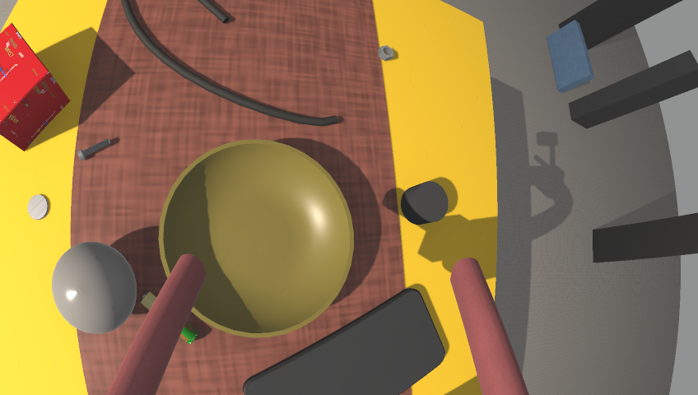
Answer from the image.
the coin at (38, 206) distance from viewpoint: 0.183m
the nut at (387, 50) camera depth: 0.317m
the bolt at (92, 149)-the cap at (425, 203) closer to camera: the bolt
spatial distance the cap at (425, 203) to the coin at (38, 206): 0.299m
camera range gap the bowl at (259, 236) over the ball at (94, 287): 0.091m
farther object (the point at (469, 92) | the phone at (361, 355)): the point at (469, 92)
